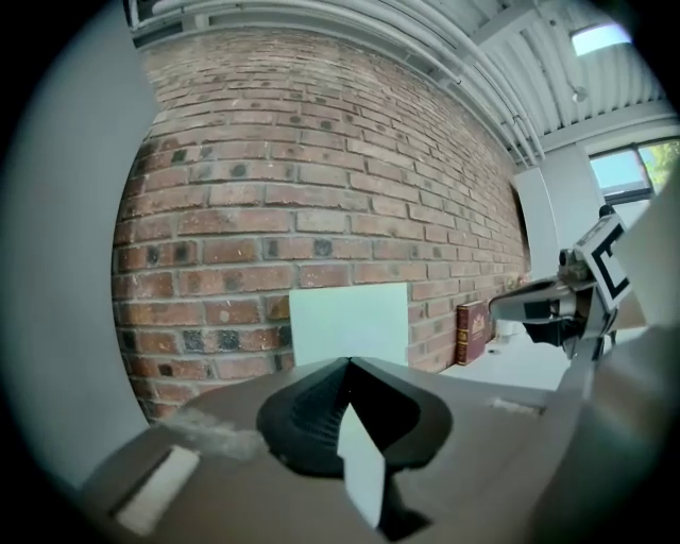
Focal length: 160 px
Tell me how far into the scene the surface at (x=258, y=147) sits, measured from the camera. 0.284 m
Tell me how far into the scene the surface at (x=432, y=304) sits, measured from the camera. 0.448 m
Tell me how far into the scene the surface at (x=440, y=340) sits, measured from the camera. 0.460 m
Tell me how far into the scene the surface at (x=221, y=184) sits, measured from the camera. 0.260 m
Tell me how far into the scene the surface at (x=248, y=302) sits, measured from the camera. 0.280 m
